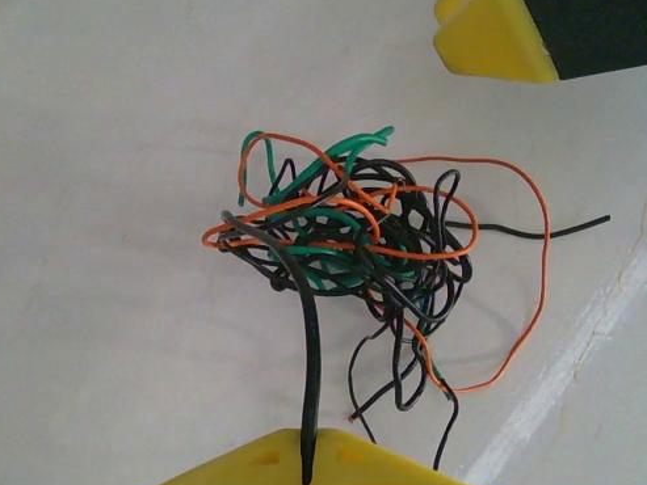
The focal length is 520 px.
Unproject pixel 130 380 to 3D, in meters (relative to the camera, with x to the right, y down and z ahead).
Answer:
(-0.094, 0.068, 0.245)

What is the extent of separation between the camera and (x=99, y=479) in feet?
0.778

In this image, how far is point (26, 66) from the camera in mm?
271

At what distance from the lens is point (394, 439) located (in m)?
0.242

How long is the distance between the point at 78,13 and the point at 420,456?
28.9 cm

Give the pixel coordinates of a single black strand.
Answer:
(309, 345)

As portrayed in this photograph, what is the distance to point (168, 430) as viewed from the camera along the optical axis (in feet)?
0.791

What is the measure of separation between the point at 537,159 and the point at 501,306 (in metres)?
0.077

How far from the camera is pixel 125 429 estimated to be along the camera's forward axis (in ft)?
0.791

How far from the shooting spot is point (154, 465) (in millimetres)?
238

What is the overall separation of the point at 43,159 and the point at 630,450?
0.323 meters

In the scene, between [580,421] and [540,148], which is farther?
[540,148]

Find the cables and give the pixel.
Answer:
(347,233)

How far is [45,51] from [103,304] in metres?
0.140

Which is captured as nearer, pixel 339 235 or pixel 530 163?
pixel 339 235

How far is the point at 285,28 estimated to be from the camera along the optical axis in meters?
0.275

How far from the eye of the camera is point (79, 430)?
241 millimetres

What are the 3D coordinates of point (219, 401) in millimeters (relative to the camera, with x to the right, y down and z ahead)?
(-50, 77, 244)

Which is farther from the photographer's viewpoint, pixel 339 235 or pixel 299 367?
pixel 299 367
